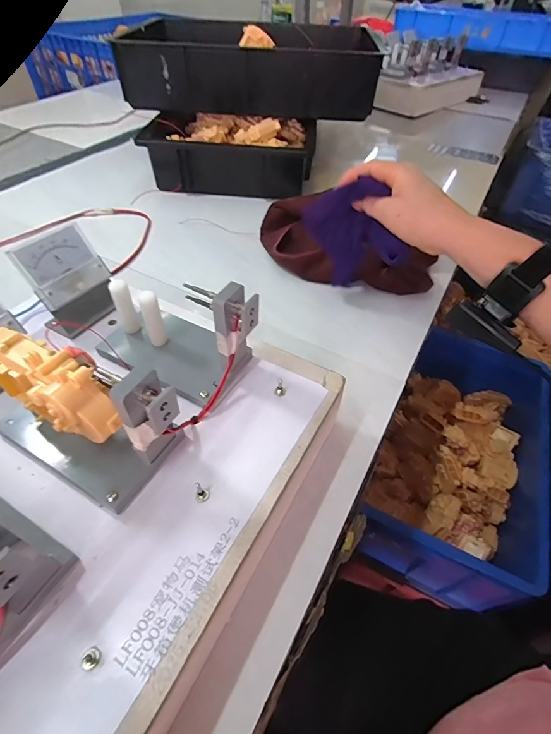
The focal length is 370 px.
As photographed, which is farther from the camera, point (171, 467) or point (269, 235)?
point (269, 235)

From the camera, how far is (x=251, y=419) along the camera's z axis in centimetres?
29.1

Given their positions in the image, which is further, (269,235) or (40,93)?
(40,93)

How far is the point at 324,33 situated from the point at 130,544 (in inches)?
43.41

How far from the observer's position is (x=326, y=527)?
1.011ft

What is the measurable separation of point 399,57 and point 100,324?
1352 mm

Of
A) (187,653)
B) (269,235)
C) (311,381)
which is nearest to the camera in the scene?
(187,653)

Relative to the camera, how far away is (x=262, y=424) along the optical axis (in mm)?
289

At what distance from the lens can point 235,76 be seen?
66.2cm

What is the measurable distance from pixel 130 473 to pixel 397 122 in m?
1.214

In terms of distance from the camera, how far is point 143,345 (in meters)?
0.327

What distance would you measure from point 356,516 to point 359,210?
0.322 m

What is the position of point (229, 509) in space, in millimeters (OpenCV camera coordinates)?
(-31, 93, 243)

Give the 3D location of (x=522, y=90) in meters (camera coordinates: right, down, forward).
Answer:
(0.961, -1.076, 1.448)

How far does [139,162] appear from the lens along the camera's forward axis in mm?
750

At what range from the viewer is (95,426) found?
0.216m

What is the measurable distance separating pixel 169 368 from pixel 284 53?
63.3cm

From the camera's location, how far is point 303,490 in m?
0.325

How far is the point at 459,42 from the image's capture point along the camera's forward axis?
1223 millimetres

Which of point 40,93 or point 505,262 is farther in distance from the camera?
point 40,93

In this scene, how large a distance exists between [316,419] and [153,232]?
0.477 meters

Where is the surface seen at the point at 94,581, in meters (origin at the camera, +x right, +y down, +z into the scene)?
(-0.104, 0.123, 0.212)

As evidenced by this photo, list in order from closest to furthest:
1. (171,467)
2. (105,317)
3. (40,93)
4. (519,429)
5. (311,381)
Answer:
(171,467)
(311,381)
(105,317)
(519,429)
(40,93)
